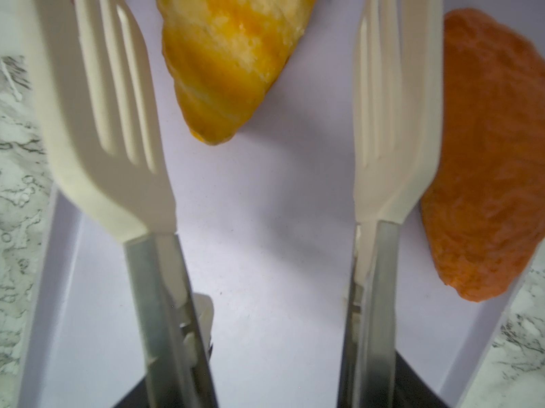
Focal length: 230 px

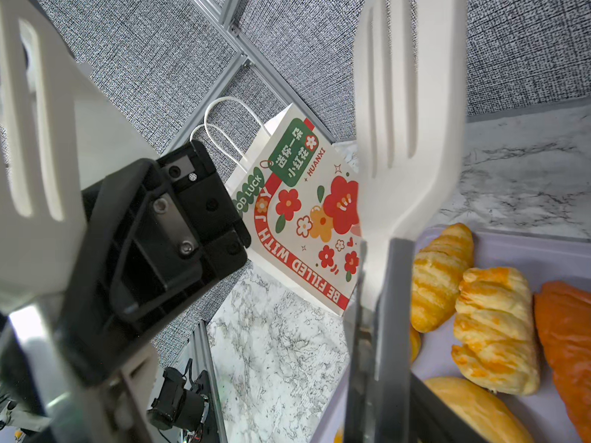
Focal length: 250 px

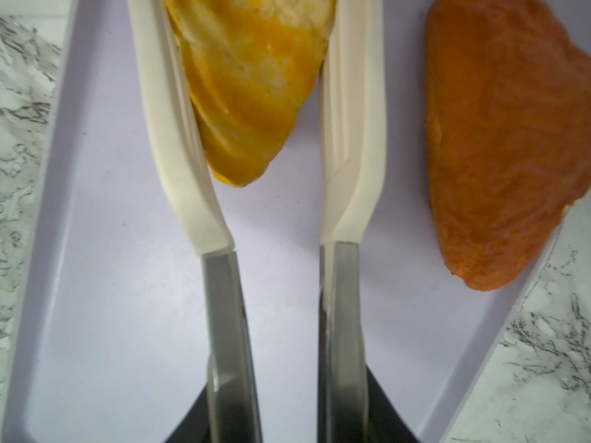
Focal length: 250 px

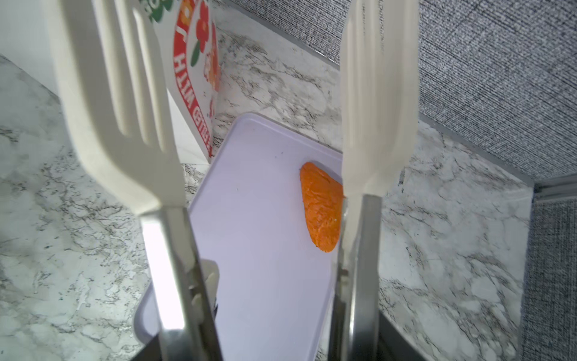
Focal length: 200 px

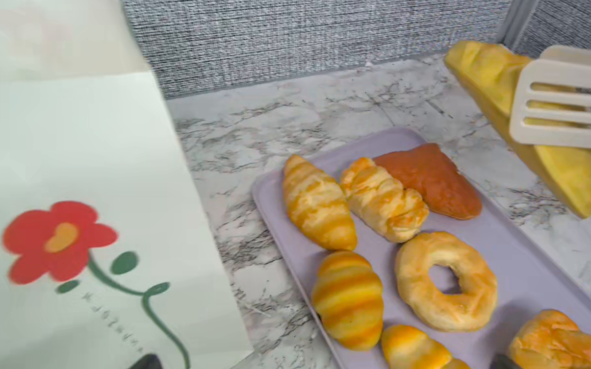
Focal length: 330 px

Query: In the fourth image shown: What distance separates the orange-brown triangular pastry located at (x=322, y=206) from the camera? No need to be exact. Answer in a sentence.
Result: The distance from the camera to the orange-brown triangular pastry located at (x=322, y=206) is 33cm.
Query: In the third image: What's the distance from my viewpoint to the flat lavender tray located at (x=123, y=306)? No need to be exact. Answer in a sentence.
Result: The z-distance from the camera to the flat lavender tray located at (x=123, y=306) is 15cm.
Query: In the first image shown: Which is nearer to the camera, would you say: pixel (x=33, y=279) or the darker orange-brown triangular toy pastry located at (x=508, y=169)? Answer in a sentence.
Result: Of pixel (x=33, y=279) and the darker orange-brown triangular toy pastry located at (x=508, y=169), the shallower in depth is the darker orange-brown triangular toy pastry located at (x=508, y=169).
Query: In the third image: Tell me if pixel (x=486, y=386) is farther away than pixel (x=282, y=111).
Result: Yes.
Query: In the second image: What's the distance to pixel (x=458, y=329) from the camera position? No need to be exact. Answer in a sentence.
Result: In camera coordinates, pixel (x=458, y=329) has a depth of 29cm.
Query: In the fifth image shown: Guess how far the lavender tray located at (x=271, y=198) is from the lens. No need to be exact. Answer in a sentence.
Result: The range from the camera to the lavender tray located at (x=271, y=198) is 42cm.
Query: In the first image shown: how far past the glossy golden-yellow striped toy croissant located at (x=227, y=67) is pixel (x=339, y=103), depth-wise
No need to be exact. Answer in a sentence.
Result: Relative to the glossy golden-yellow striped toy croissant located at (x=227, y=67), pixel (x=339, y=103) is further back by 3cm.
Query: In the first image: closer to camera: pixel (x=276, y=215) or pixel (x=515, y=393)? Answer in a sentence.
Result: Of pixel (x=276, y=215) and pixel (x=515, y=393), the lower depth value goes to pixel (x=276, y=215).
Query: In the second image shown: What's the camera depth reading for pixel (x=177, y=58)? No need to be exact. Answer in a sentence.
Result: The image puts pixel (x=177, y=58) at a depth of 68cm.
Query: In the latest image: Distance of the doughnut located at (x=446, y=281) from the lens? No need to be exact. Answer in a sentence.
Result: By my estimate, the doughnut located at (x=446, y=281) is 35cm from the camera.
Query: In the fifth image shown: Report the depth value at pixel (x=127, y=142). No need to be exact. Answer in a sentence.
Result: By my estimate, pixel (x=127, y=142) is 13cm from the camera.
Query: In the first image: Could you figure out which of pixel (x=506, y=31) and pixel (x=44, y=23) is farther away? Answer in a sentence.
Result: Between pixel (x=506, y=31) and pixel (x=44, y=23), the greater distance from the camera belongs to pixel (x=506, y=31).
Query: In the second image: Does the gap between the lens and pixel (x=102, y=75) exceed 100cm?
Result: No.
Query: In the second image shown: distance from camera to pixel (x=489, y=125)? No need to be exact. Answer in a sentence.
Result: Relative to the camera, pixel (x=489, y=125) sits at a depth of 46cm.
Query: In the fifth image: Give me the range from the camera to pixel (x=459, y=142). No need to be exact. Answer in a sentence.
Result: Measured from the camera, pixel (x=459, y=142) is 49cm away.
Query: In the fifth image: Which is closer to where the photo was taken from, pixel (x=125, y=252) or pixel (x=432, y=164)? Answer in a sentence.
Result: Of the two, pixel (x=125, y=252) and pixel (x=432, y=164), the one nearest the camera is pixel (x=125, y=252).
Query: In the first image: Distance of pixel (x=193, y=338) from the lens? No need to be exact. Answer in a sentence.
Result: The range from the camera to pixel (x=193, y=338) is 6cm.
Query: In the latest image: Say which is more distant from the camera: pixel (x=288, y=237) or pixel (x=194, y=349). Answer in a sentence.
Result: Checking pixel (x=288, y=237) against pixel (x=194, y=349), the farther from the camera turns out to be pixel (x=288, y=237).
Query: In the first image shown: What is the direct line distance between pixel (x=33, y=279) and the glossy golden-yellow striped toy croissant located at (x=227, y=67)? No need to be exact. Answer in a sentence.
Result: The distance separating pixel (x=33, y=279) and the glossy golden-yellow striped toy croissant located at (x=227, y=67) is roughly 16cm.
